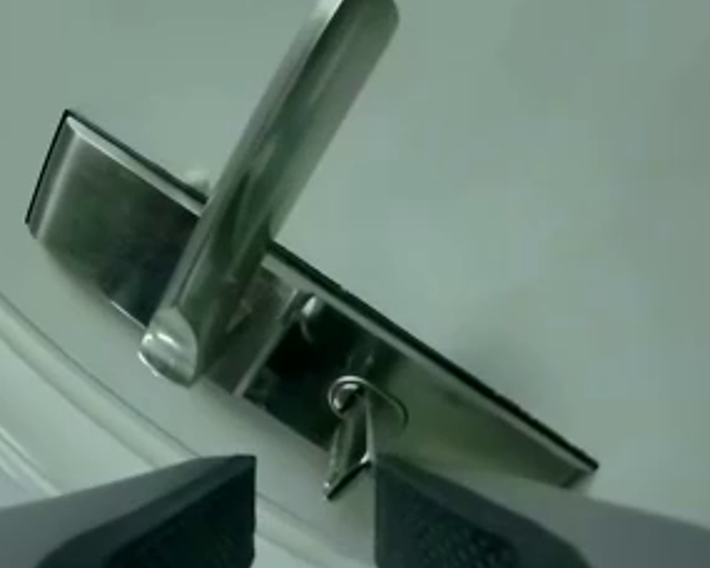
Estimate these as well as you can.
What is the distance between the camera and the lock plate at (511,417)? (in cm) 16.4
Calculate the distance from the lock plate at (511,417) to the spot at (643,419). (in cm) 7.9
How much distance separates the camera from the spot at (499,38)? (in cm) 13.3
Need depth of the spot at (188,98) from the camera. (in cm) 14.5
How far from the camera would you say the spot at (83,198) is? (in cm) 14.9
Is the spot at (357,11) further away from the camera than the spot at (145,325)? no
